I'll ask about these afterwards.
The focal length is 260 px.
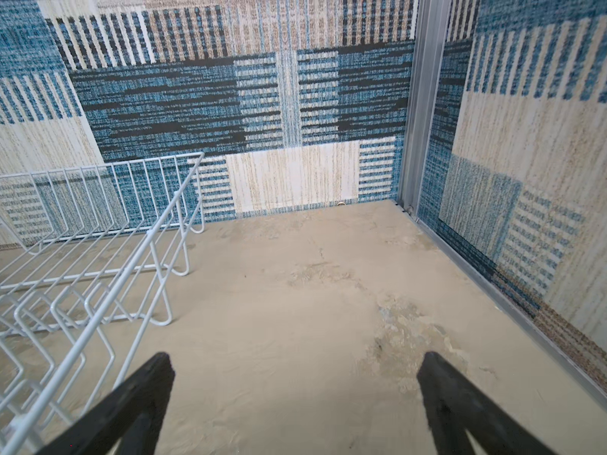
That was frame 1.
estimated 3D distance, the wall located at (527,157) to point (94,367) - 19.7 inches
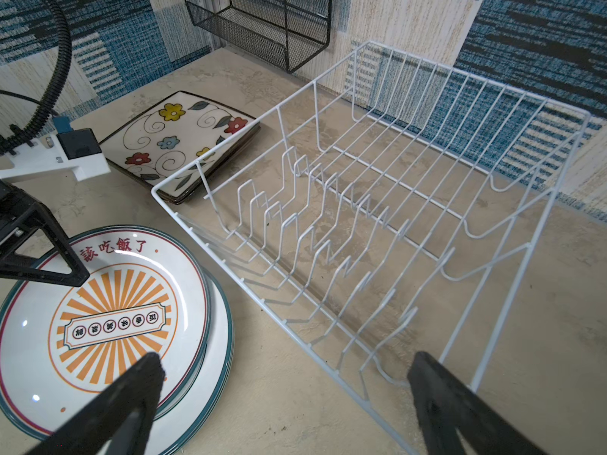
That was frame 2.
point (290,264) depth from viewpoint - 14.1 inches
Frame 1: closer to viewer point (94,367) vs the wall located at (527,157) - Point (94,367)
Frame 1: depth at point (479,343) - 9.7 inches
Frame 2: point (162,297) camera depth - 12.1 inches
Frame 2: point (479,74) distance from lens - 16.8 inches
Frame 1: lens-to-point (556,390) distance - 8.3 inches
